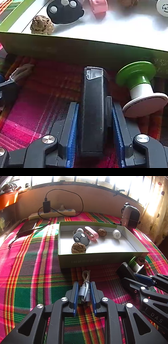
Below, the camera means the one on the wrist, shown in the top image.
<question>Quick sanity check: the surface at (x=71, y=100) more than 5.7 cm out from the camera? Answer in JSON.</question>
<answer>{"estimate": true}</answer>
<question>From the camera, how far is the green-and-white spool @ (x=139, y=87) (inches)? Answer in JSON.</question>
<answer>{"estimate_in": 4.4}</answer>
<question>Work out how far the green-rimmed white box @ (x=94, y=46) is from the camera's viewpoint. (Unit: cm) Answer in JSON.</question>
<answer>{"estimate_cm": 13.1}</answer>
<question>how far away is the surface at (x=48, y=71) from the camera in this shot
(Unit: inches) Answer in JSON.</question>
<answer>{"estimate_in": 6.4}</answer>
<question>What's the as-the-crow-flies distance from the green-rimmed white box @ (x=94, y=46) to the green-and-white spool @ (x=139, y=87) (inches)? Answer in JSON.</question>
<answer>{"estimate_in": 1.9}</answer>
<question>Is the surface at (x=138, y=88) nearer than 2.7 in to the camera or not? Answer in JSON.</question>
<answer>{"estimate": false}</answer>
